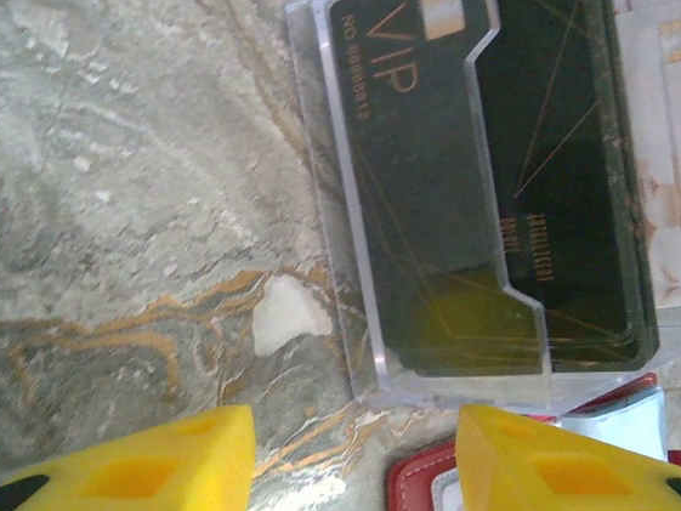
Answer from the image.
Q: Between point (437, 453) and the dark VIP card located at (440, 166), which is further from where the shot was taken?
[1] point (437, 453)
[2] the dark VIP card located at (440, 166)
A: 1
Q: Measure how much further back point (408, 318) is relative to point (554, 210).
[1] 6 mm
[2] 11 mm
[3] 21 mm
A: 3
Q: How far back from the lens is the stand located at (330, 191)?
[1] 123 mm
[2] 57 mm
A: 1
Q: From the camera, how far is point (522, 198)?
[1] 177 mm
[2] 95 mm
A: 2
